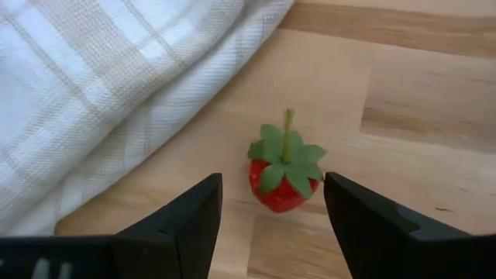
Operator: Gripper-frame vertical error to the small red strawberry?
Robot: Up: 0.5 cm
